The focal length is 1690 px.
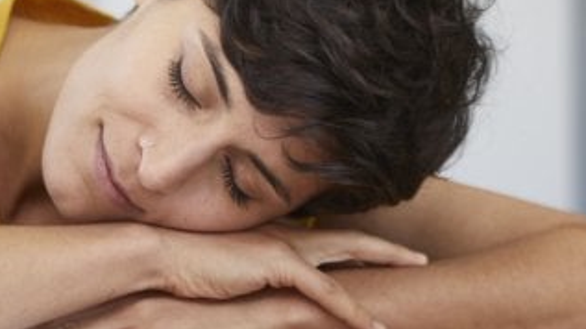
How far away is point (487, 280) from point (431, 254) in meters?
0.30

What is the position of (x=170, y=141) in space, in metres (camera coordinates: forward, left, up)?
(1.31, 0.09, 0.02)

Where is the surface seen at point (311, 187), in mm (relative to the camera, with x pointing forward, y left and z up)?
(1409, -15, -19)

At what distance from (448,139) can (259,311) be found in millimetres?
273

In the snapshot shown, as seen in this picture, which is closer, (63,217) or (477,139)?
(63,217)

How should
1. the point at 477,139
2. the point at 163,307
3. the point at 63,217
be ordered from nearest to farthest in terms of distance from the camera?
the point at 163,307
the point at 63,217
the point at 477,139

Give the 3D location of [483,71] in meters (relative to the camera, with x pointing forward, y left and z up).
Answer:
(1.52, -0.17, 0.08)

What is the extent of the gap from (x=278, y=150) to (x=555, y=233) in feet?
1.08

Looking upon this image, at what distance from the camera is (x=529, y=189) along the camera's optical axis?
4.24 m

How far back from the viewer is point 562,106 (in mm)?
4218

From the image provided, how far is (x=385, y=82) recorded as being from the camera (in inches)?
53.1

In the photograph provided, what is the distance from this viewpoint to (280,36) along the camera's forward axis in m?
1.30

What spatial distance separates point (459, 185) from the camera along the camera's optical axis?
1756mm

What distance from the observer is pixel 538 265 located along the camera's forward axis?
1.47 metres

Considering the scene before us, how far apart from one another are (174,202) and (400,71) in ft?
0.69

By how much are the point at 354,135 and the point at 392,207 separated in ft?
1.15

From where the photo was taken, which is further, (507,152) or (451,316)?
(507,152)

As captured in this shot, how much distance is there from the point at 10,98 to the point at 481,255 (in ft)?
1.52

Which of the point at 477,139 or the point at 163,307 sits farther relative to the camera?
the point at 477,139

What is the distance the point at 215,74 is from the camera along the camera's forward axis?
1.31 meters

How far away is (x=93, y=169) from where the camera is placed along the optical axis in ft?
4.52

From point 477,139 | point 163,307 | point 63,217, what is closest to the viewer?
point 163,307

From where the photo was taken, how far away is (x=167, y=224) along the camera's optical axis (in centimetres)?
137
